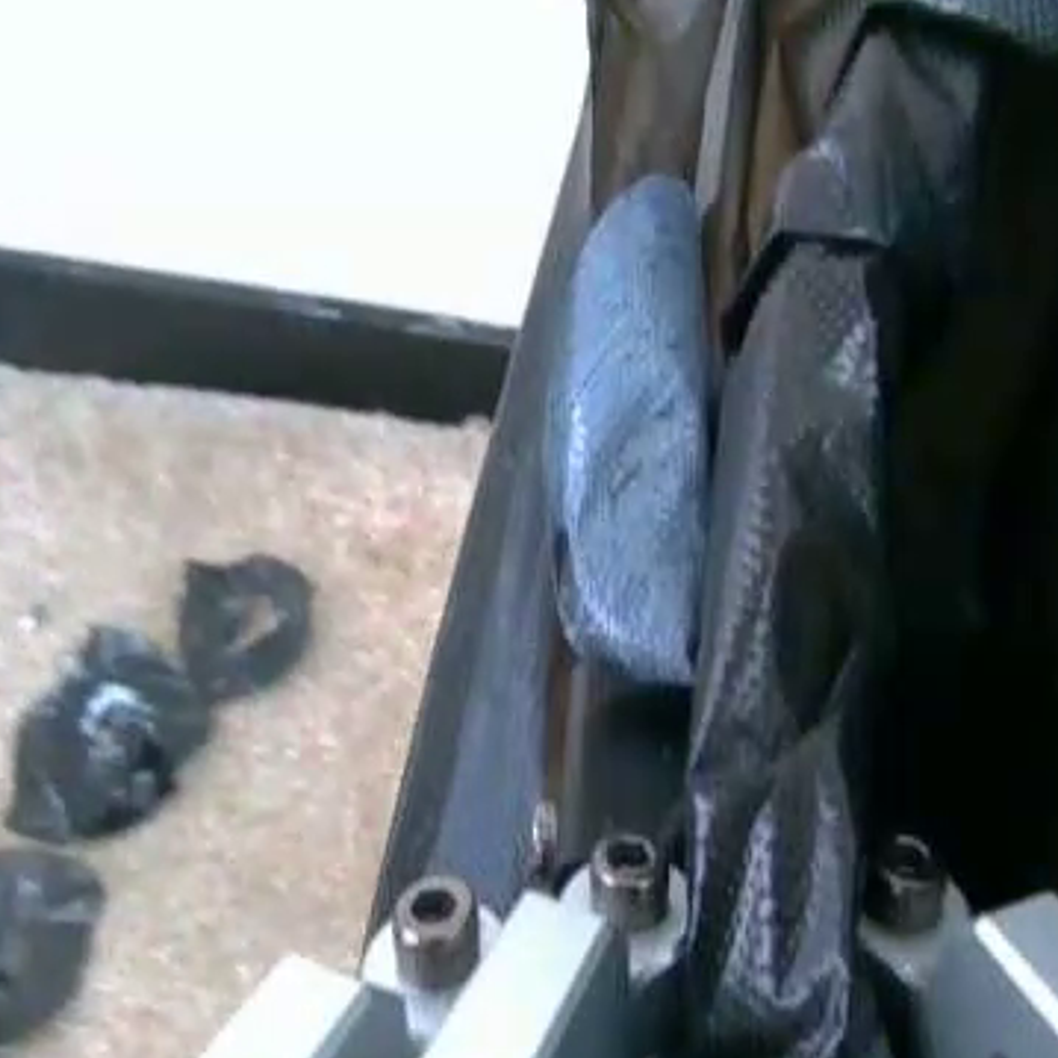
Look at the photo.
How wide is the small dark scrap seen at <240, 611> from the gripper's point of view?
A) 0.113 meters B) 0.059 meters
B

